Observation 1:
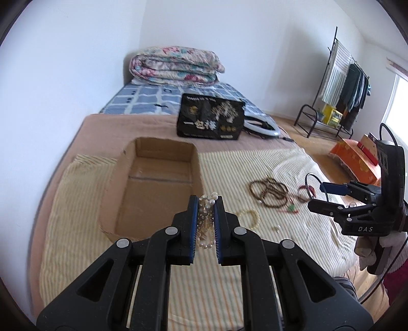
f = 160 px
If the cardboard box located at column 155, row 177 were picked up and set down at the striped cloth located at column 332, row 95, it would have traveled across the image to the right.
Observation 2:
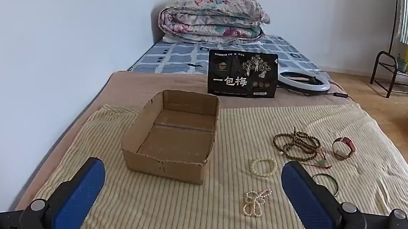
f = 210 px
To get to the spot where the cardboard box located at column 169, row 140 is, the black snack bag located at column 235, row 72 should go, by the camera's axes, 19 cm left, 18 cm down and 19 cm back.
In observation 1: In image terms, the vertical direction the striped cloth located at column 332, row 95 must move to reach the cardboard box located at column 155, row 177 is down.
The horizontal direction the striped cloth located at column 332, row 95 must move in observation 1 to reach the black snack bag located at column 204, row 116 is left.
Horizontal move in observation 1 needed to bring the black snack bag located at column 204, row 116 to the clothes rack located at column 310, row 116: right.
